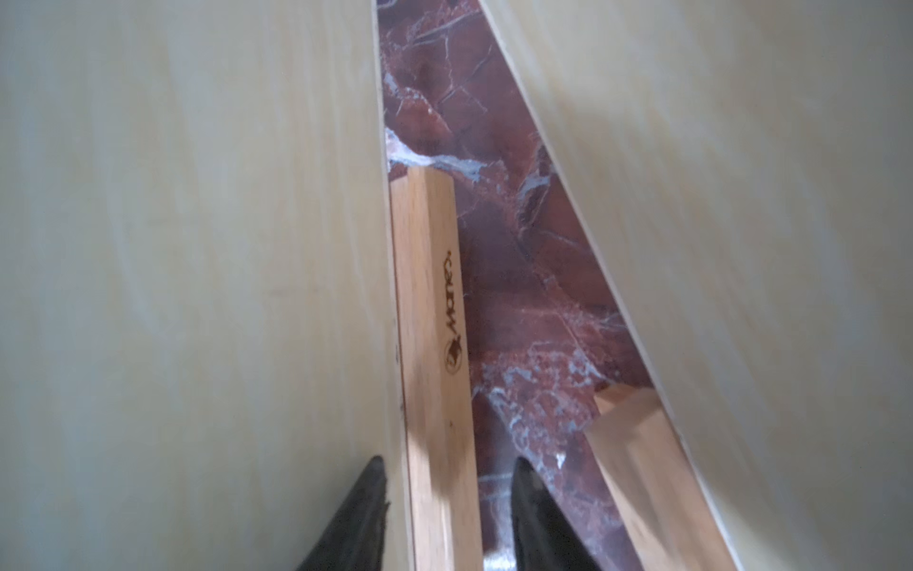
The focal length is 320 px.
The gripper, to aim squarely at the thin plywood board near 692,201, must move in the image up.
Taken left-right from the claw, the narrow wooden strip near 426,246 is located 0.007 m left.
For the fingertips to be even with the narrow wooden strip near 426,246, the arm must advance 0.034 m.
In the wrist camera image, the vertical offset of the narrow wooden strip near 426,246 from the gripper's pointing line is 0.053 m up.
Aligning the TCP with the thin plywood board near 692,201 requires a shift to the right.
